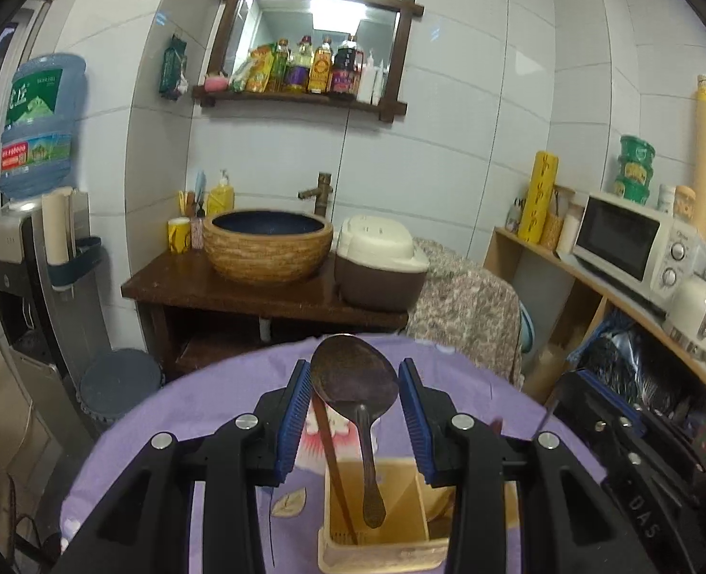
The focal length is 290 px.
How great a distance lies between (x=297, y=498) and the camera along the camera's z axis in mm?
265

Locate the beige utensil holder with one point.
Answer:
[379, 559]

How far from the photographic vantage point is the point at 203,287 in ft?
2.27

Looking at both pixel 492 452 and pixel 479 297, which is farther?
pixel 479 297

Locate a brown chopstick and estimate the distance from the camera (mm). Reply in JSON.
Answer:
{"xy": [334, 469], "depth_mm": 164}

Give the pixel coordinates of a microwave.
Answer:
[637,244]

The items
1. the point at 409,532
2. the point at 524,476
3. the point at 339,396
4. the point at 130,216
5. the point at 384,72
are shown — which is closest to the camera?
the point at 524,476

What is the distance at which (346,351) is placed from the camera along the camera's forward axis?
0.417 ft

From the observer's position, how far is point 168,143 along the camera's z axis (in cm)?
74.7

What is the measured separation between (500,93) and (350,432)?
1.30 meters

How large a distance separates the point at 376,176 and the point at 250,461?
42.47 inches

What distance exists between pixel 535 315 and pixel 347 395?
1.25 meters

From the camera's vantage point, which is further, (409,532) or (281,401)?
(409,532)

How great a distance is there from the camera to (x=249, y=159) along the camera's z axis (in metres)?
0.96

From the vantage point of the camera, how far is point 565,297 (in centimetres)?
91.0

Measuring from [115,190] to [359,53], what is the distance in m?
0.86

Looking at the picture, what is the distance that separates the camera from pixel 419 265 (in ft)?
2.22

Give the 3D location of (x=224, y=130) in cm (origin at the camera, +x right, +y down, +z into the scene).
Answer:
(-47.5, -57.8, 89.6)

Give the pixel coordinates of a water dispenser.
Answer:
[36, 129]

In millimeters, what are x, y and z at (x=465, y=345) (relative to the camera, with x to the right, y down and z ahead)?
(305, 159, 744)

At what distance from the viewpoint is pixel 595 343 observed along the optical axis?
0.56 m

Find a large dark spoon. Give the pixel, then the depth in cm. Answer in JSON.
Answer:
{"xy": [356, 378], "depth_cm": 12.0}

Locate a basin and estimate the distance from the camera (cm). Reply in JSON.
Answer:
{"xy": [267, 249], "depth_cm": 66.5}
